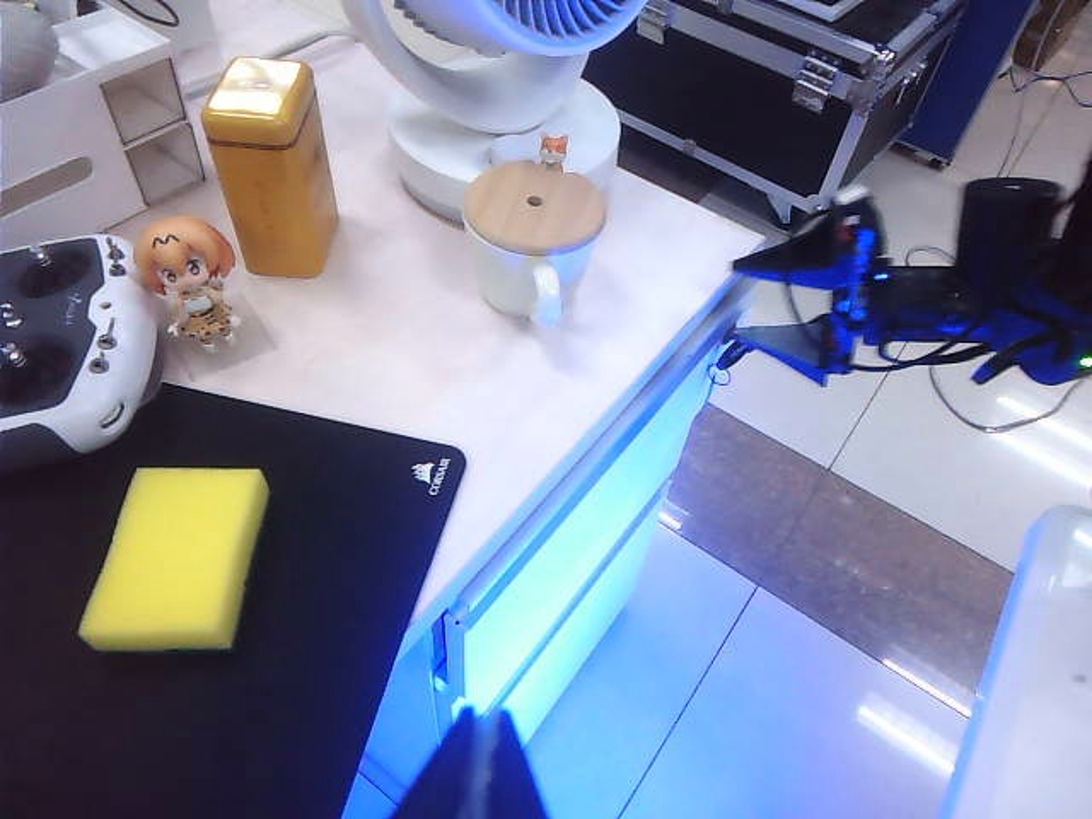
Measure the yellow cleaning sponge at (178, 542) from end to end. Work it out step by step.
Physical size ≈ 10.0 cm
Endpoints: (152, 649), (196, 470)
Size in the image = √((196 - 152)² + (649 - 470)²) = 184 px
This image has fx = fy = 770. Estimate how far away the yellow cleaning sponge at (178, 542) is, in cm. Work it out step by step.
Distance = focal length × physical size / size in the image = 770 × 10.0 / 184 = 41.8 cm
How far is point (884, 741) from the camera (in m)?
1.152
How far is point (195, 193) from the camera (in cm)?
66.5
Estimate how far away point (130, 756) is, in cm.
37.9
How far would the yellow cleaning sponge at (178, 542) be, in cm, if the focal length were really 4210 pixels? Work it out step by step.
Distance = focal length × physical size / size in the image = 4210 × 10.0 / 184 = 228.8 cm
